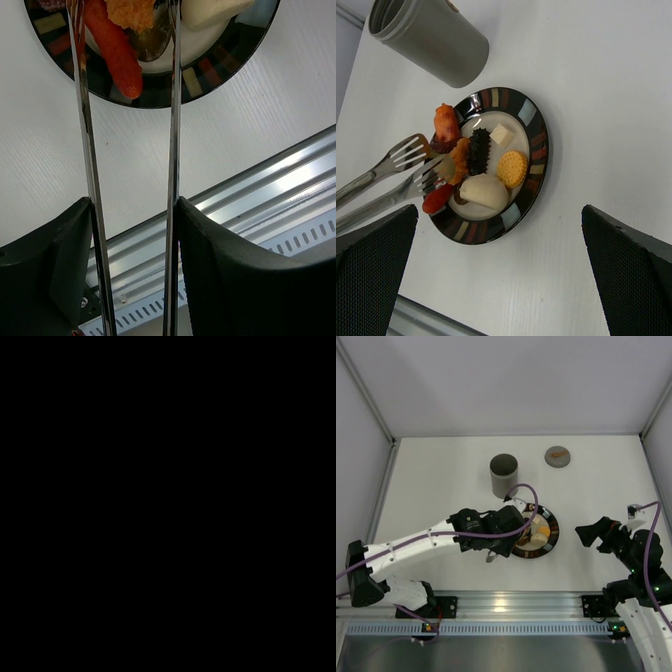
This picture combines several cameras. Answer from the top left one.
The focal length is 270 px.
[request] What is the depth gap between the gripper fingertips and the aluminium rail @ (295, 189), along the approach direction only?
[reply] Something like 4.2 inches.
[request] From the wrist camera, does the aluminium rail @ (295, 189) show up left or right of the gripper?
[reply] Right.
